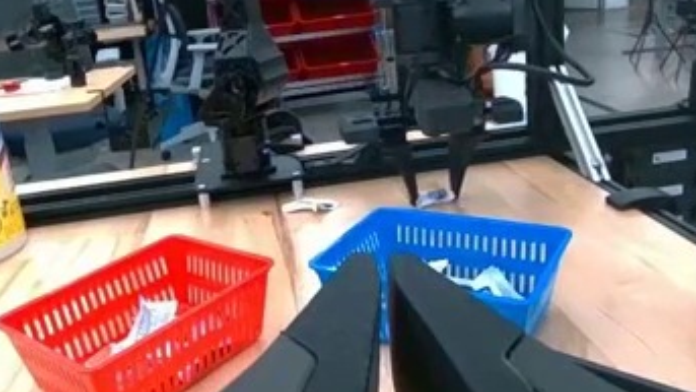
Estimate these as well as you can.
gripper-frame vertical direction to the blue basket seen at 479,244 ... Down.
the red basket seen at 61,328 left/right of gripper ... Left.
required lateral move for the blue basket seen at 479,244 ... Right.
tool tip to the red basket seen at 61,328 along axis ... 0.279 m.
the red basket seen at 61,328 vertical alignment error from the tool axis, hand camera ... Down by 0.191 m.
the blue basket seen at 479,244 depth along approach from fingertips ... 0.343 m.
